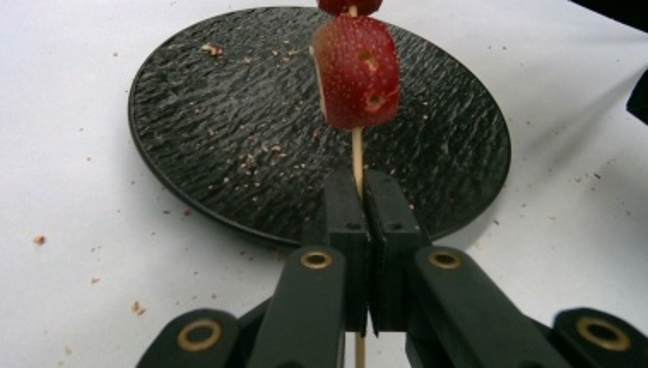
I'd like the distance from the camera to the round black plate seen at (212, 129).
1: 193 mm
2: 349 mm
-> 1
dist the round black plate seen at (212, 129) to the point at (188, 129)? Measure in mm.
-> 12 mm.
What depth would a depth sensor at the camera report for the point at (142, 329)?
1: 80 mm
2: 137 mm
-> 2
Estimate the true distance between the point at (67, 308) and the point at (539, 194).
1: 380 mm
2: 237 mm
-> 2
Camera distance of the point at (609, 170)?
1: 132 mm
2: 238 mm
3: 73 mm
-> 2
